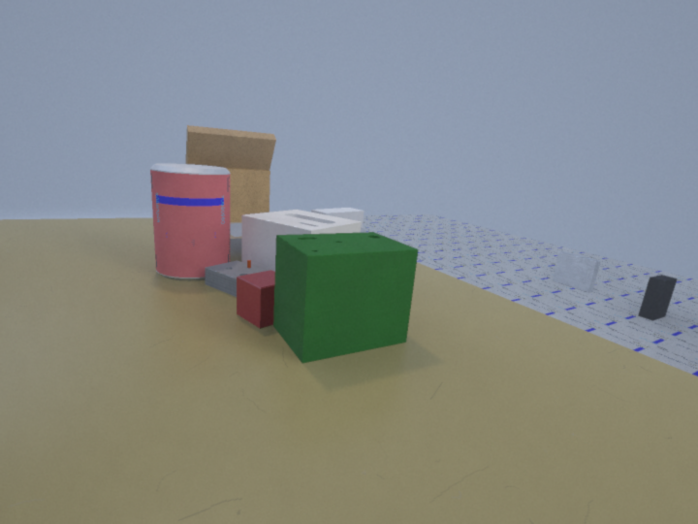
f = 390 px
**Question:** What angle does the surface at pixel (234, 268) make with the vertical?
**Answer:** roughly 89 deg

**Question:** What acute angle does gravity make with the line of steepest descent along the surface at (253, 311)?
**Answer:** roughly 0 deg

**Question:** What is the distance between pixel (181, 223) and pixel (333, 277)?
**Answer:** roughly 19.5 centimetres

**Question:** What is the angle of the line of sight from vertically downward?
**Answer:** roughly 75 deg

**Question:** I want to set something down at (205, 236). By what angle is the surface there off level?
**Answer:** roughly 90 deg

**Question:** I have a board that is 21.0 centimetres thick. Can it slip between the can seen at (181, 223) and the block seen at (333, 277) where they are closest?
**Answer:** nope

